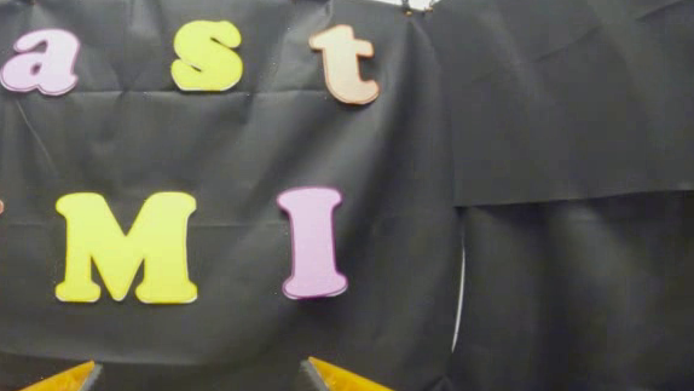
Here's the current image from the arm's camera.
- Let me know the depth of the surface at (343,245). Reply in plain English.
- The surface at (343,245) has a depth from the camera of 94.6 cm.
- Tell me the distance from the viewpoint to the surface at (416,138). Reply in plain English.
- The depth of the surface at (416,138) is 107.8 cm.
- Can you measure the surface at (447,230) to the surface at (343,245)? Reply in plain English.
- The actual distance between the surface at (447,230) and the surface at (343,245) is close to 30.8 cm.
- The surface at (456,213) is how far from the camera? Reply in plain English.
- The distance from the camera to the surface at (456,213) is 106.1 cm.
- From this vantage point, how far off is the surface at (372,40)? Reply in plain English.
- Seen from the camera, the surface at (372,40) lies at a depth of 112.5 cm.
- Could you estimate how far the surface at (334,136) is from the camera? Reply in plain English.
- The distance between the lens and the surface at (334,136) is 100.8 cm.
